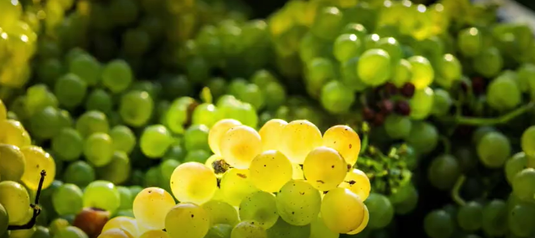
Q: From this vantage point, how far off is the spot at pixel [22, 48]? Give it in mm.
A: 321 mm
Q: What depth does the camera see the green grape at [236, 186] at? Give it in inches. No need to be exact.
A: 11 in
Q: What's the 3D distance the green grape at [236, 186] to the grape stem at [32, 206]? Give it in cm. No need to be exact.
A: 6 cm
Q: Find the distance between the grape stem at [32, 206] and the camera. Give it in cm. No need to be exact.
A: 27 cm
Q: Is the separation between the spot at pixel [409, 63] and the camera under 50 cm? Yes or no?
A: yes
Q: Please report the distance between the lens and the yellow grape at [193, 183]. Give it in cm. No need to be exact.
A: 27 cm
